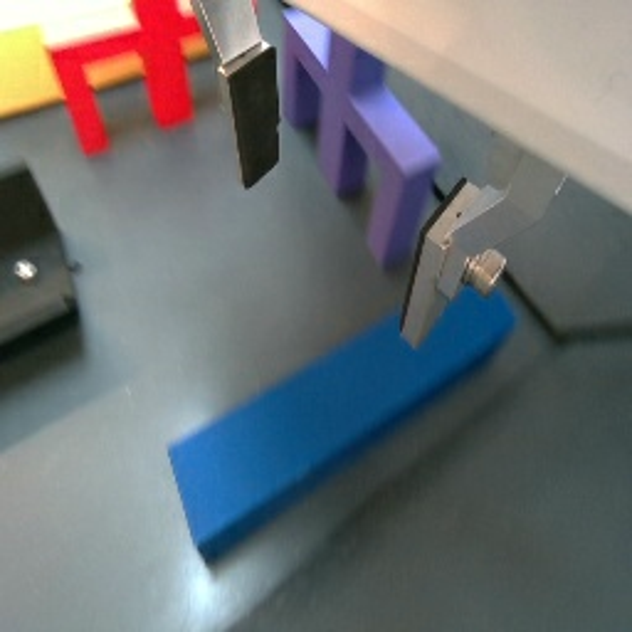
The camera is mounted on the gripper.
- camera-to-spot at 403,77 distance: 34.2 cm
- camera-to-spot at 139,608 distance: 18.3 cm
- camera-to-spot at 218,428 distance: 18.6 cm
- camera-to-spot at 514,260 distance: 28.2 cm
